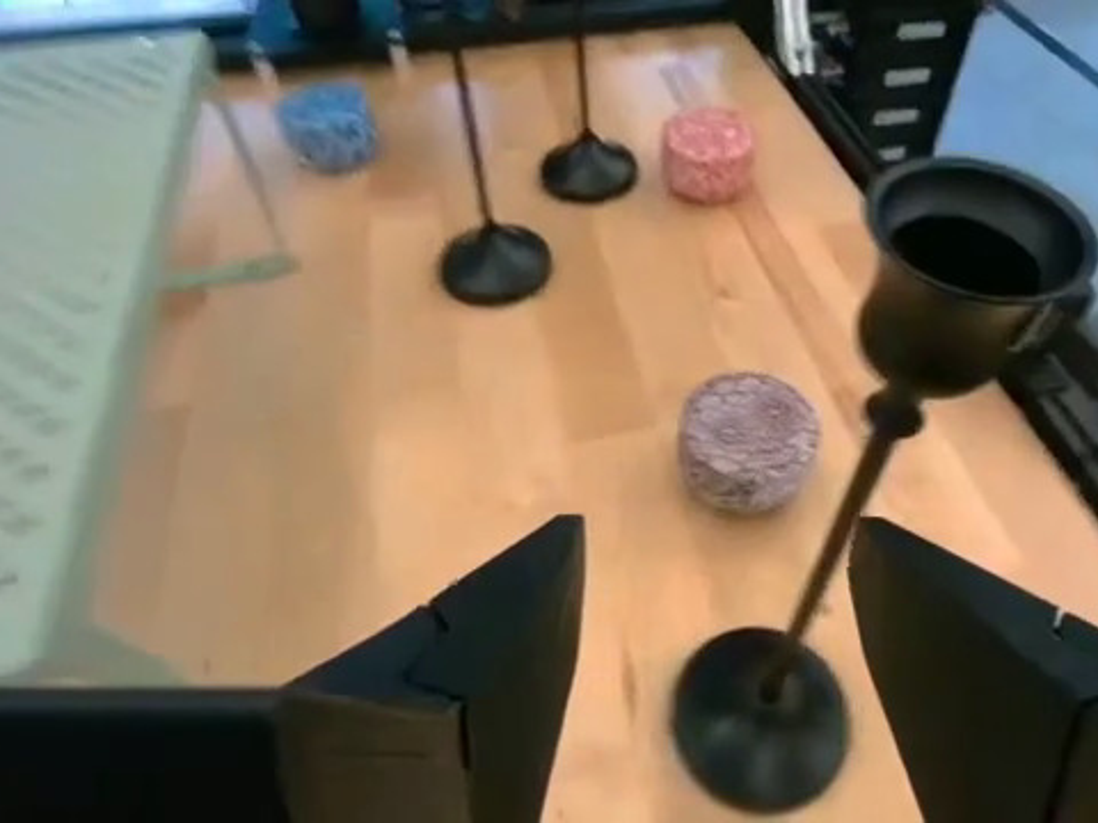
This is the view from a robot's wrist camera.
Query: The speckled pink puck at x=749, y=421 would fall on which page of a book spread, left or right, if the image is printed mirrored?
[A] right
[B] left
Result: B
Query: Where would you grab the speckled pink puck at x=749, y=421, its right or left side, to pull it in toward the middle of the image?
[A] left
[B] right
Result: A
